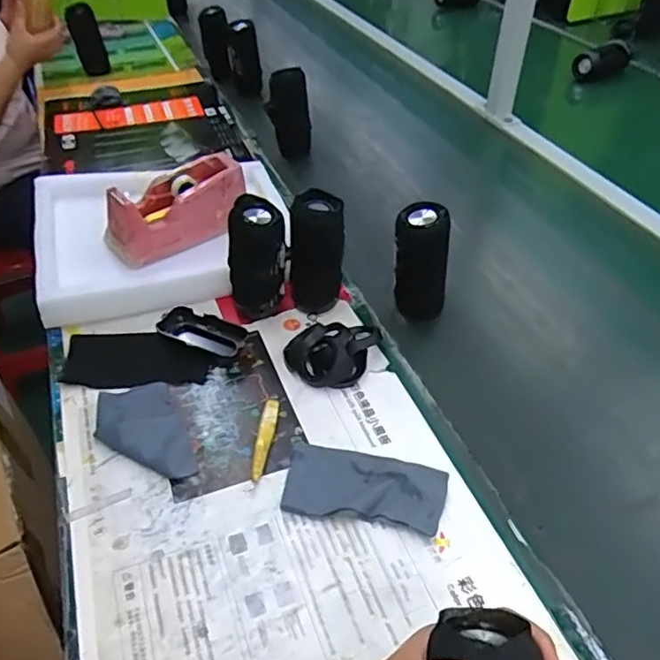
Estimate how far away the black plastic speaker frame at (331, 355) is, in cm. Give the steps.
Edge pixels: (287, 344), (377, 343)
True span ≈ 10.4 cm
Span in the image = √((377 − 287)² + (344 − 343)²) = 90 px
Focal length ≈ 580 px
Depth = focal length × true span ÷ span in the image = 580 × 10.4 ÷ 90 = 67.0 cm
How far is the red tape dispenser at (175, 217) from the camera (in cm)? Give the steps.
Edge pixels: (105, 236), (246, 188)
True span ≈ 20.9 cm
Span in the image = √((246 − 105)² + (236 − 188)²) = 149 px
Depth = focal length × true span ÷ span in the image = 580 × 20.9 ÷ 149 = 81.4 cm
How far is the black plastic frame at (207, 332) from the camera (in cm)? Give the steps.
Edge pixels: (162, 317), (243, 346)
True span ≈ 10.6 cm
Span in the image = √((243 − 162)² + (346 − 317)²) = 86 px
Depth = focal length × true span ÷ span in the image = 580 × 10.6 ÷ 86 = 71.5 cm
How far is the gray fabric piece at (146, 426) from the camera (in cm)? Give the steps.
Edge pixels: (95, 434), (190, 434)
True span ≈ 10.1 cm
Span in the image = 190 − 95 = 95 px
Depth = focal length × true span ÷ span in the image = 580 × 10.1 ÷ 95 = 61.7 cm
